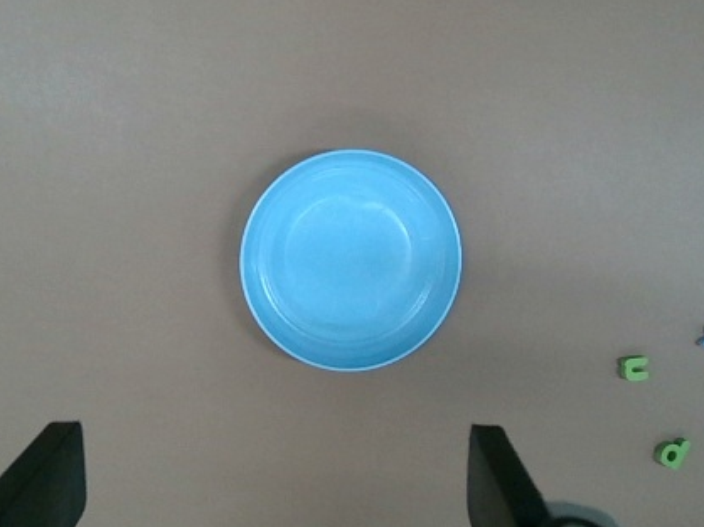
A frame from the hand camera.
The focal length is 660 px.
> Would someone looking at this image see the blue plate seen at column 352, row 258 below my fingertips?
No.
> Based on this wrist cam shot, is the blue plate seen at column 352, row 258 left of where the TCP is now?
No.
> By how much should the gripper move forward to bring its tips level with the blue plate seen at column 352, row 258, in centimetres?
I'd say 44.1cm.
